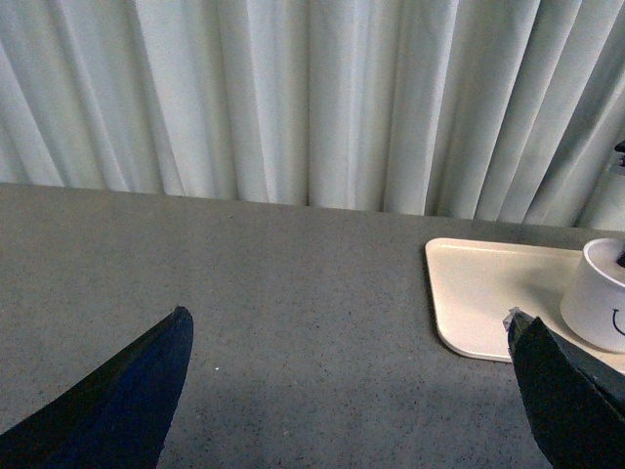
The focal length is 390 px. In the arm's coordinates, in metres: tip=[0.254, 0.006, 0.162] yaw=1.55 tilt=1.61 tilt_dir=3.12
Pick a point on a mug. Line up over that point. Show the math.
Mug: at (597, 308)
Going straight down, the gripper lands: below the image
Error right in the image ≈ 0.276 m
Error up in the image ≈ 0.224 m
Image right, in the arm's axes = (cos(yaw), sin(yaw)) = (cos(1.55), sin(1.55)) = (0.021, 1.000)
Image up, in the arm's axes = (-sin(yaw), cos(yaw)) = (-1.000, 0.021)
Move = error right × image right + error up × image up = 0.276 × (0.021, 1.000) + 0.224 × (-1.000, 0.021) = (-0.218, 0.281) m
Goal = tip + move = (0.254, 0.006) + (-0.218, 0.281) = (0.036, 0.287) m
Distance to move = √((-0.218)² + 0.281²) = 0.356 m
Already lined up (within 0.02 m)? 0.356 ≥ 0.02, so no
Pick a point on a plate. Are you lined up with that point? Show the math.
Plate: at (478, 293)
Going straight down, the gripper lands: below the image
Error right in the image ≈ 0.208 m
Error up in the image ≈ 0.324 m
Image right, in the arm's axes = (cos(yaw), sin(yaw)) = (cos(1.55), sin(1.55)) = (0.021, 1.000)
Image up, in the arm's axes = (-sin(yaw), cos(yaw)) = (-1.000, 0.021)
Move = error right × image right + error up × image up = 0.208 × (0.021, 1.000) + 0.324 × (-1.000, 0.021) = (-0.320, 0.215) m
Goal = tip + move = (0.254, 0.006) + (-0.320, 0.215) = (-0.066, 0.221) m
Distance to move = √((-0.320)² + 0.215²) = 0.386 m
Lined up (within 0.02 m)? 0.386 ≥ 0.02, so no
